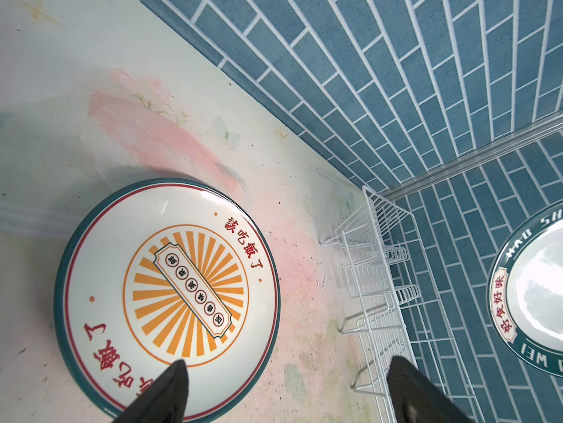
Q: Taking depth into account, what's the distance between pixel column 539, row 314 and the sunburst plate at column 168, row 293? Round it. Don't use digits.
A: Forty-two centimetres.
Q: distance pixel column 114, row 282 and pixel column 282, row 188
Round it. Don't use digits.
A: Twenty-seven centimetres.
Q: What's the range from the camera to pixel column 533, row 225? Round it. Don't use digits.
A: Twenty-eight centimetres.
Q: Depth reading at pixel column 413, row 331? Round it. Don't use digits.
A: Sixty-five centimetres.
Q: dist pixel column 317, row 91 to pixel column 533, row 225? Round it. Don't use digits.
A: Thirty-nine centimetres.
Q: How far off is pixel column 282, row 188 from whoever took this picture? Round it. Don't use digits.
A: Forty-one centimetres.
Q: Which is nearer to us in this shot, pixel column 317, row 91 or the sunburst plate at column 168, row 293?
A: The sunburst plate at column 168, row 293.
